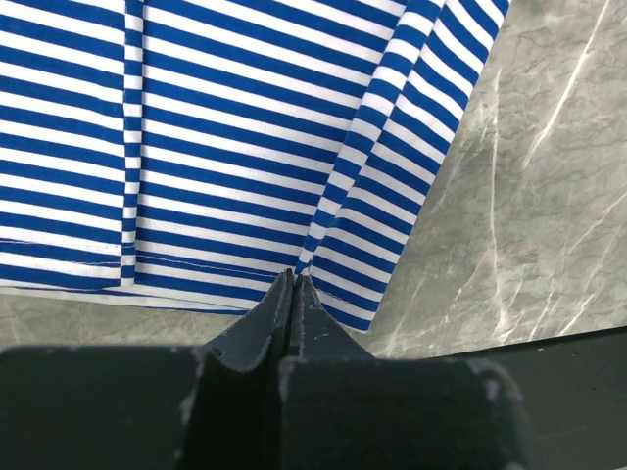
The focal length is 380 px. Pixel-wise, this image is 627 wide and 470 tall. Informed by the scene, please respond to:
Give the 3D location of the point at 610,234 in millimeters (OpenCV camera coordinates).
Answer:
(168, -2, 213)

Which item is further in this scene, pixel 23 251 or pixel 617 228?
pixel 617 228

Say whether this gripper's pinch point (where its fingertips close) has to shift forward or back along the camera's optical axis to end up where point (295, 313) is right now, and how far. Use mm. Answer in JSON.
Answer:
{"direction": "back", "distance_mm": 45}

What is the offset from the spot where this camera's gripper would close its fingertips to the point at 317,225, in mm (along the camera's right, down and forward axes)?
(9, -23, 23)

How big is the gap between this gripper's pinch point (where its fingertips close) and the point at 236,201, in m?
0.044

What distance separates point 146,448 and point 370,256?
0.159m

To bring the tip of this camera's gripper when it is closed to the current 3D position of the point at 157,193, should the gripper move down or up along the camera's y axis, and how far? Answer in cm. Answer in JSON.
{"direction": "up", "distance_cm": 3.6}

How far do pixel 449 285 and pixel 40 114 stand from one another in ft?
0.640

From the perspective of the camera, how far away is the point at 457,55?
161 millimetres

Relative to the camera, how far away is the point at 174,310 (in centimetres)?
17.4

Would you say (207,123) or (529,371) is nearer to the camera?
(207,123)

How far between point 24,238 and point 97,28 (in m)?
0.085

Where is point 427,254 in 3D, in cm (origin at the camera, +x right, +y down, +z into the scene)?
(5.8, 0.8, 19.2)

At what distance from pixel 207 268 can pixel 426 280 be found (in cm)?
10.9

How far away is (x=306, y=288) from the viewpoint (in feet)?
0.413

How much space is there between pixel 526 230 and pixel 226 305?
0.517 ft

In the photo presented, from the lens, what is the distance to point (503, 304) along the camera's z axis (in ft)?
0.695

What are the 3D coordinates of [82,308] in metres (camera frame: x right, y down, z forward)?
(-0.100, 0.031, 0.165)

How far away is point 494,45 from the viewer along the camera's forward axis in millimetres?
166

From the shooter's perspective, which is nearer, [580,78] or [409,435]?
[409,435]

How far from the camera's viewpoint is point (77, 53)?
0.443 feet

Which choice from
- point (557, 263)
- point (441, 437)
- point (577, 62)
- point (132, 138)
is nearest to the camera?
point (441, 437)

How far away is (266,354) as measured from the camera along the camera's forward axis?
0.241ft

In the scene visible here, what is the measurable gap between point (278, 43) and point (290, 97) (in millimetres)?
20

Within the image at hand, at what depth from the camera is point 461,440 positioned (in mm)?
29

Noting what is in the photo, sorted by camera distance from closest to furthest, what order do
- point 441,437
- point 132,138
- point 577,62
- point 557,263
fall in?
1. point 441,437
2. point 132,138
3. point 577,62
4. point 557,263

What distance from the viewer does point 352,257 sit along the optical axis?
0.595ft
